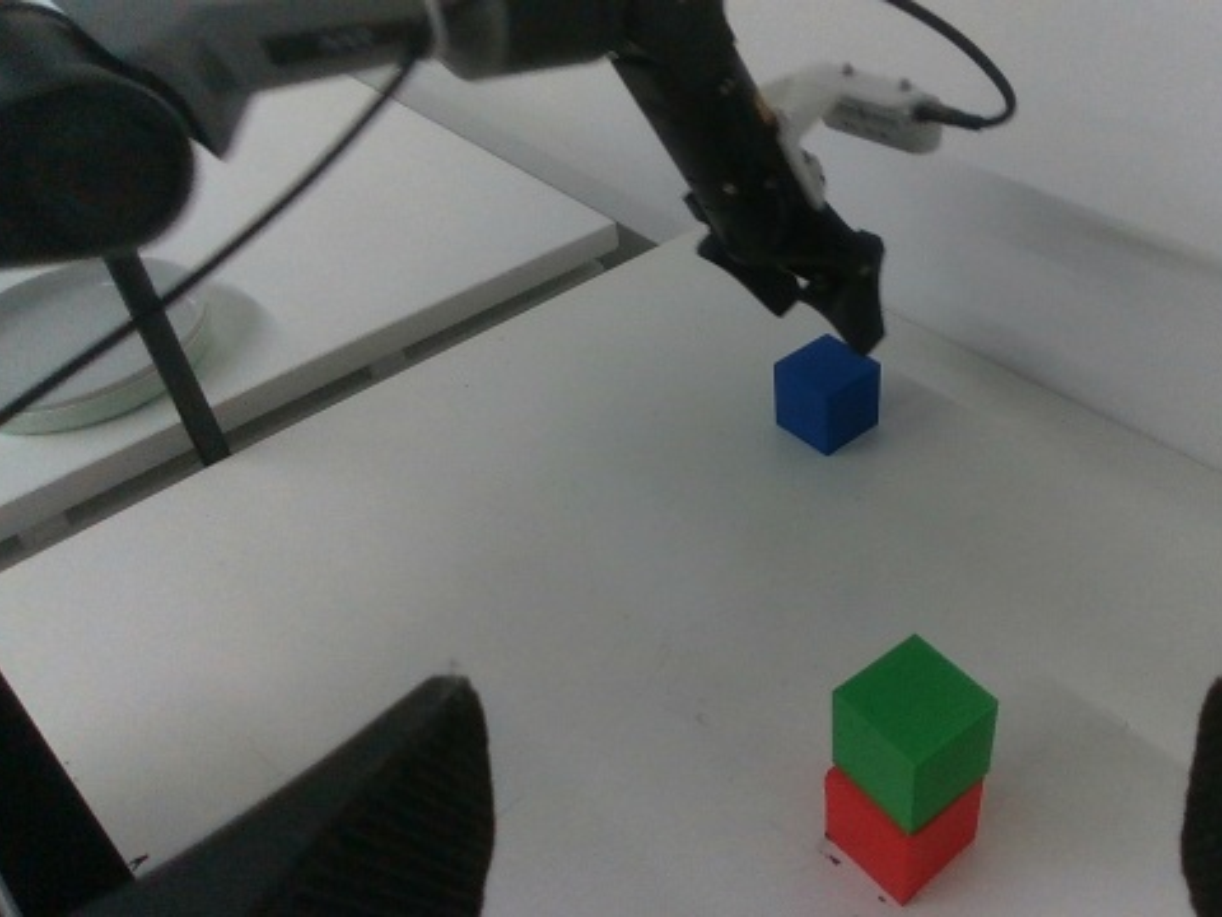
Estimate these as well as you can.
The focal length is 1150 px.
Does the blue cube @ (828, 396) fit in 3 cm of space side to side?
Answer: no
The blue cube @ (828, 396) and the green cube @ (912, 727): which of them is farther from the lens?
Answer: My answer is the blue cube.
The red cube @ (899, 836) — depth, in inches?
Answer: 19 in.
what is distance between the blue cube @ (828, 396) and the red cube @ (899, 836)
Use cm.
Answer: About 31 cm apart.
